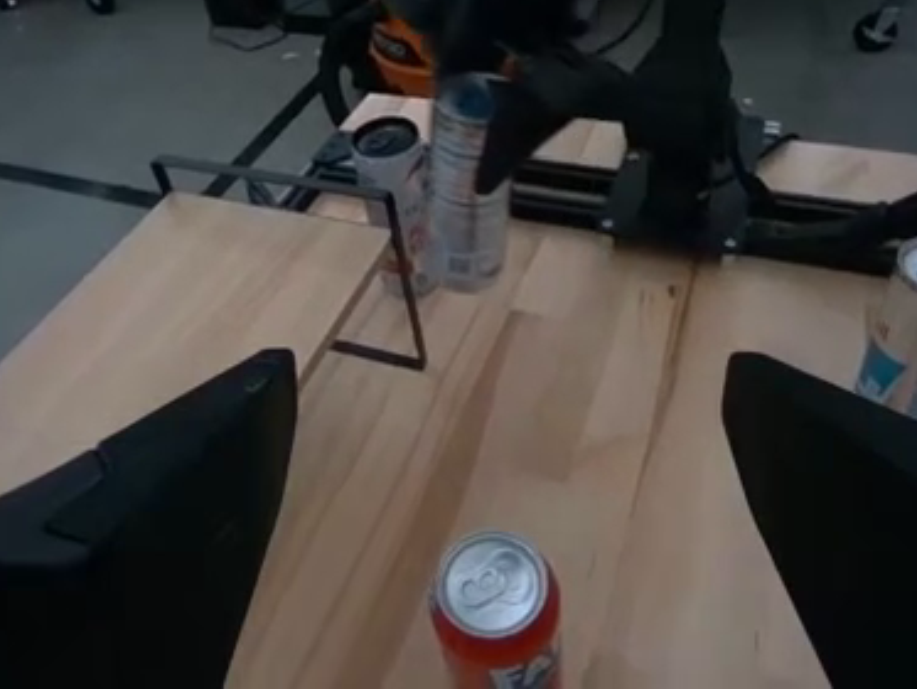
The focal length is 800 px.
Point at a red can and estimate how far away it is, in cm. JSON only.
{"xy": [497, 589], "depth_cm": 38.1}
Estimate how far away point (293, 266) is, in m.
0.541
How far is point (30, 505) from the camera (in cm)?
6.4
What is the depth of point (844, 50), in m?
2.605
